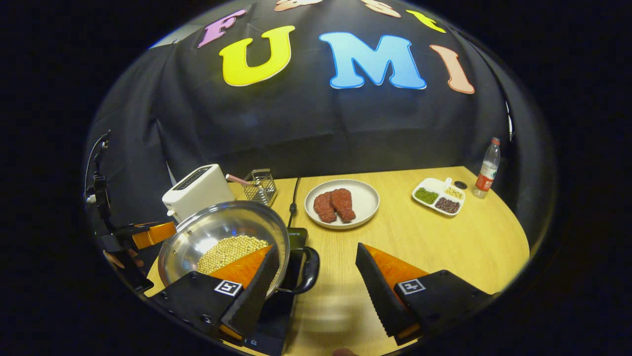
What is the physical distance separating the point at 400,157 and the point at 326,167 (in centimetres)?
30.9

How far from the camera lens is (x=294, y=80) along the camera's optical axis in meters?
0.457

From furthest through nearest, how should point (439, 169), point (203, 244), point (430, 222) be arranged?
point (439, 169), point (430, 222), point (203, 244)

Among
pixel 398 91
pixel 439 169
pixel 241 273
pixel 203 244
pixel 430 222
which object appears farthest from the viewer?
pixel 439 169

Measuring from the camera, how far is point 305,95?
486mm

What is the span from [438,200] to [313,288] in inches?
16.44

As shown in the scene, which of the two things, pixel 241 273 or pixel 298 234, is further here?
pixel 298 234

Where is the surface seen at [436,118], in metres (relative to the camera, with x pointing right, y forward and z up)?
(0.471, 0.449, 0.282)

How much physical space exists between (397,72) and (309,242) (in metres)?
0.687

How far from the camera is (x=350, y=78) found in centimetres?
43.3

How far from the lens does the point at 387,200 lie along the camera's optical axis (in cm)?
43.7

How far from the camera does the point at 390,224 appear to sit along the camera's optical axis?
0.355 meters

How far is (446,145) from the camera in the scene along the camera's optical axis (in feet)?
1.620

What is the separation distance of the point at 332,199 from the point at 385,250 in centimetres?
20.8

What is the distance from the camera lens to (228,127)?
1.851ft

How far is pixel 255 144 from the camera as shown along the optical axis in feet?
1.987

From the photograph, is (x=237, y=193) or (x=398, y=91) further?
(x=237, y=193)

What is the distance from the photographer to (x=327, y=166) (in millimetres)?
635

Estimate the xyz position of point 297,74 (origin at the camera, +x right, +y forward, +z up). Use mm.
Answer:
(-70, 443, 433)

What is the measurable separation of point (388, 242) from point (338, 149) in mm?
416

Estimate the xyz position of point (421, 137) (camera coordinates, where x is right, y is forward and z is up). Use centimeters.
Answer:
(41.1, 50.7, 20.0)

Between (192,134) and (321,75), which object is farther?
(192,134)

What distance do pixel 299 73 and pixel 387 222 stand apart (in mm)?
610
